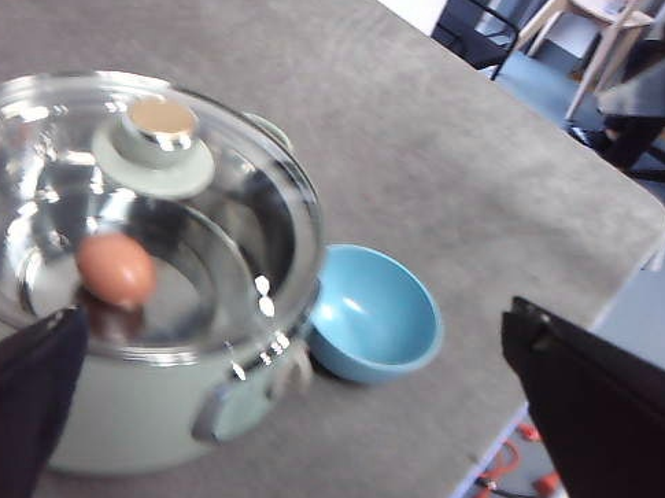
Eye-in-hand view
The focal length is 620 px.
Q: For someone standing in front of the camera and facing it, is the brown egg seen at (118, 275) to their left or right?
A: right
Q: If this photo were rotated 180 degrees, which side would the brown egg seen at (118, 275) be on, left or right?
A: right
